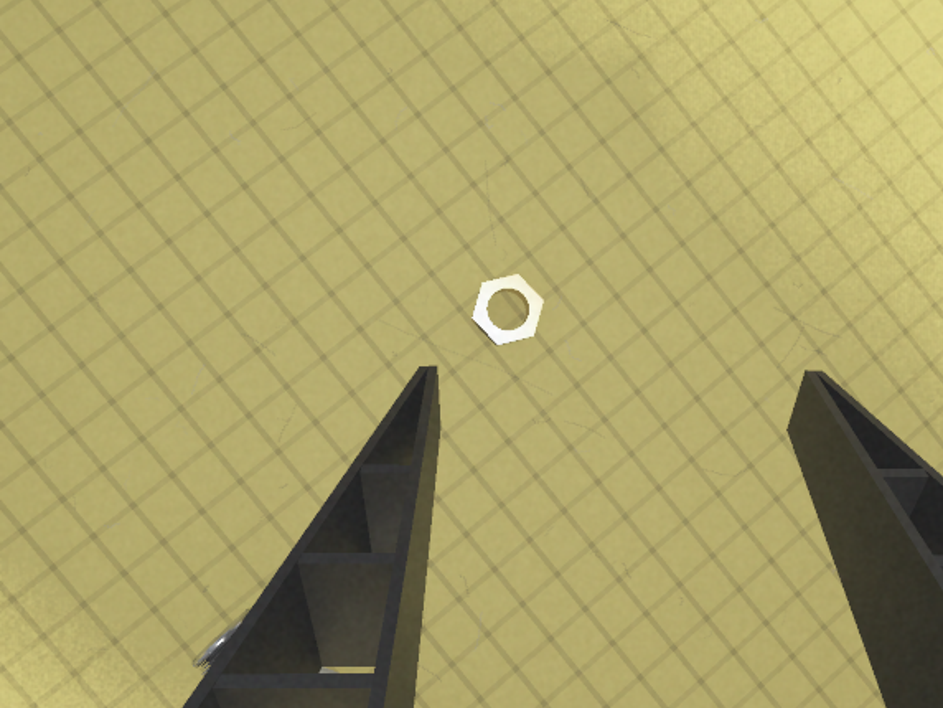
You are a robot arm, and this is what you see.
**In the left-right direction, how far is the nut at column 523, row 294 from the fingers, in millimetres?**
17 millimetres to the left

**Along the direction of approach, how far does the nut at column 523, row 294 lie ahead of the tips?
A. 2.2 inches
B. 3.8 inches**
A. 2.2 inches

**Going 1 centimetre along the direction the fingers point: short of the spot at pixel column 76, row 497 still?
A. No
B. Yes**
B. Yes

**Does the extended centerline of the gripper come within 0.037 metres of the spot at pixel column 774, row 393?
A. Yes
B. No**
B. No

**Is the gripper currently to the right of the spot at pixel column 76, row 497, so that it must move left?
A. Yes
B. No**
A. Yes

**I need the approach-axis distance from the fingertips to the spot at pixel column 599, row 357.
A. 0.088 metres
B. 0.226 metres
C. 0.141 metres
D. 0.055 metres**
D. 0.055 metres

